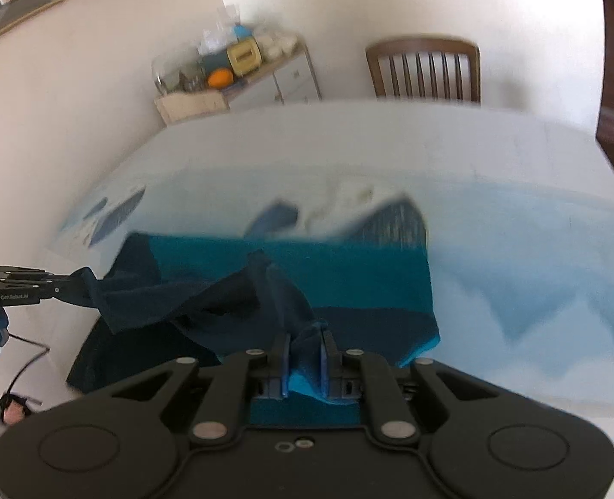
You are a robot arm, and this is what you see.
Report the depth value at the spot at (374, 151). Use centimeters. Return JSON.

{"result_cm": 49.1}

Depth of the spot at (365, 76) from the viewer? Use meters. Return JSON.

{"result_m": 1.224}

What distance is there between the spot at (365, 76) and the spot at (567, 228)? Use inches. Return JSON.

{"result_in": 46.4}

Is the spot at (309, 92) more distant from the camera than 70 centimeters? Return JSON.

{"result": true}

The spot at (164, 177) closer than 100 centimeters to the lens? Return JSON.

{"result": true}

